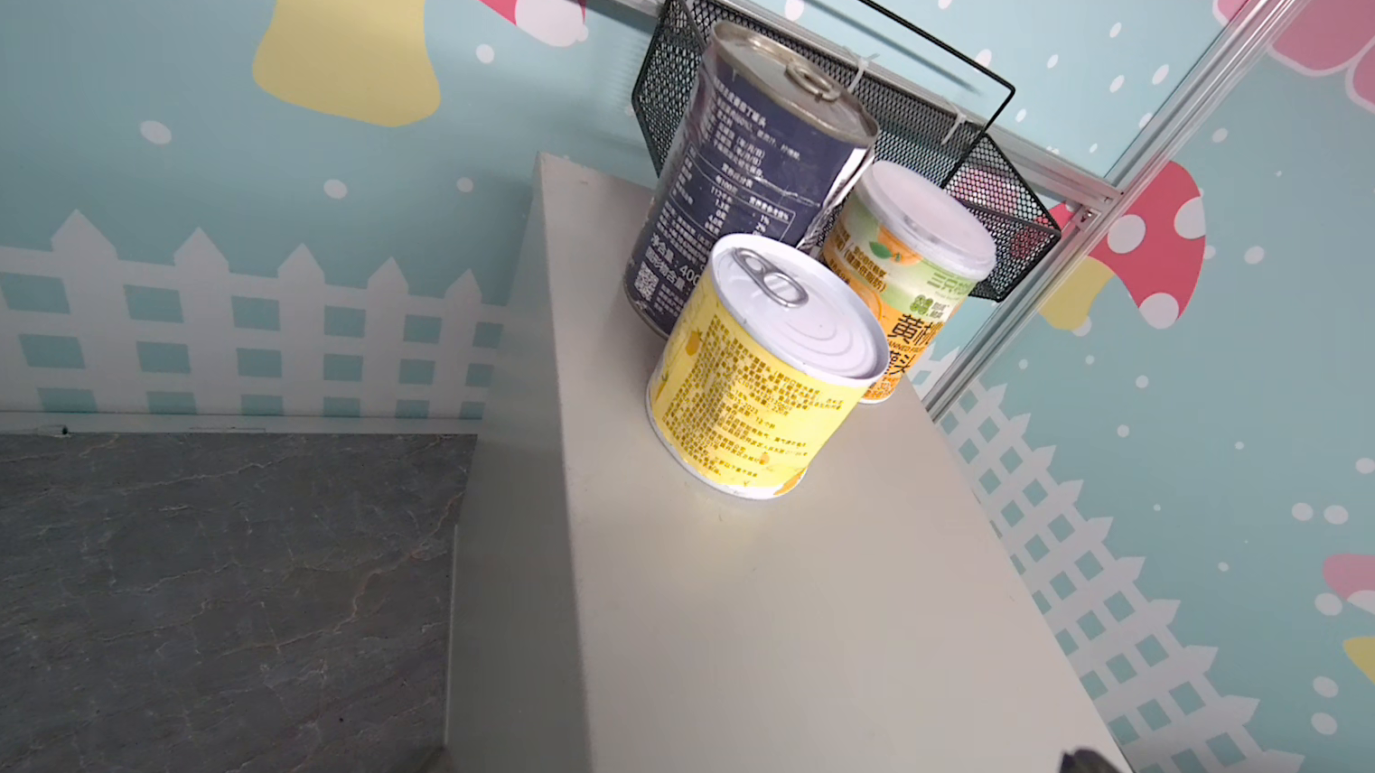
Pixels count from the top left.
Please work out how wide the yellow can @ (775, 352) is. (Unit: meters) ~0.067 meters.
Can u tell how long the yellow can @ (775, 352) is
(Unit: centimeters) ~9.6 centimeters.
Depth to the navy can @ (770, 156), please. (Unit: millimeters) ~222 millimeters.
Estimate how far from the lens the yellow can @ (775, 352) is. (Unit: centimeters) ~19.3 centimeters.
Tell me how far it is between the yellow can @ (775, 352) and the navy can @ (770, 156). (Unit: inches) ~3.0 inches.
